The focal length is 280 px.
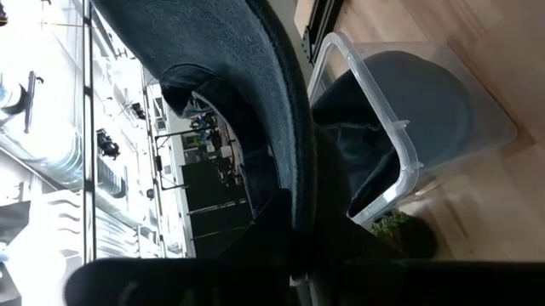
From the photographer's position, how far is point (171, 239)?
409.3 centimetres

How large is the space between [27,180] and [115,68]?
2.110 meters

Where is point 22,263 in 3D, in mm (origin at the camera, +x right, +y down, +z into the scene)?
(-2038, 874, 2211)

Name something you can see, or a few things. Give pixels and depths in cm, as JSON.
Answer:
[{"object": "bin", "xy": [409, 127], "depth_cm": 23.8}]

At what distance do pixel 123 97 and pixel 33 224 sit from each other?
2.312 m

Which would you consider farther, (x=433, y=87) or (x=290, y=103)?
(x=433, y=87)

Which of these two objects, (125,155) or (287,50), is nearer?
(287,50)

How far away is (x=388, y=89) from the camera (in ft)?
0.835

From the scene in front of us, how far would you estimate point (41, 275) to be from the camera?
7.527 ft

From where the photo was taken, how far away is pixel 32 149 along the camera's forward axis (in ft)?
8.405

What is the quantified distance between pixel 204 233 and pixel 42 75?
284.2cm

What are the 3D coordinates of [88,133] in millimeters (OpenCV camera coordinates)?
(-2165, -251, 3192)

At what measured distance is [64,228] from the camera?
102.84 inches

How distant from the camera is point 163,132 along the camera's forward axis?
13.798 ft

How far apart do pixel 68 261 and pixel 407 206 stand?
312.0cm

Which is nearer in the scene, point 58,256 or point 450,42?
point 450,42

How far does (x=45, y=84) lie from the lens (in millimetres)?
2949

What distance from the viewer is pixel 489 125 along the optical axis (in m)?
0.286
